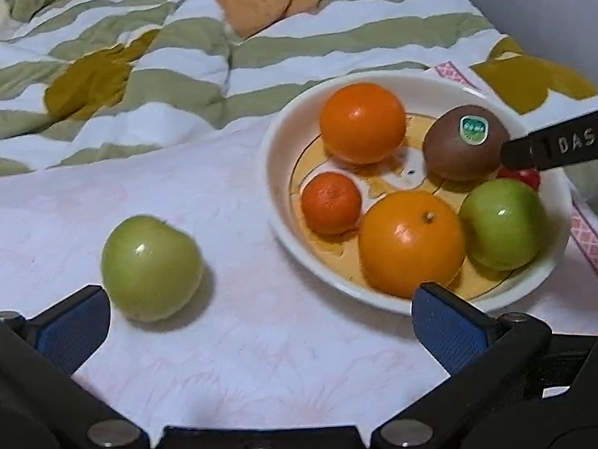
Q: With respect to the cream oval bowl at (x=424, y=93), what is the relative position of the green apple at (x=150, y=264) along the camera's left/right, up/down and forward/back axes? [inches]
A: 7.0 in left, 4.2 in down, 4.5 in back
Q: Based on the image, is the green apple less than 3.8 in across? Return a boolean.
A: True
